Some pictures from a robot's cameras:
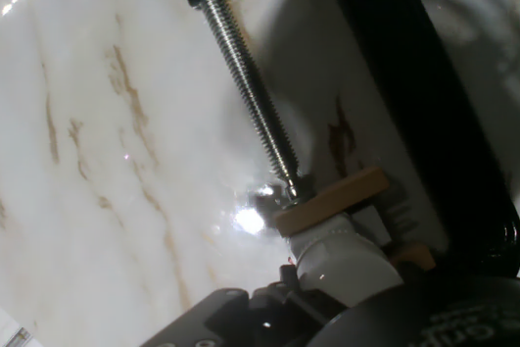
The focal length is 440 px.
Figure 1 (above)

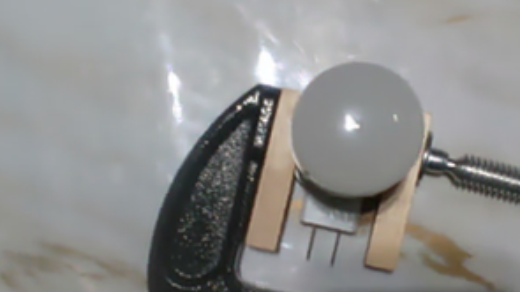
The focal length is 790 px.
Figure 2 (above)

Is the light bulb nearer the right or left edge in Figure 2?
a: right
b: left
a
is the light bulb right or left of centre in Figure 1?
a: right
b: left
a
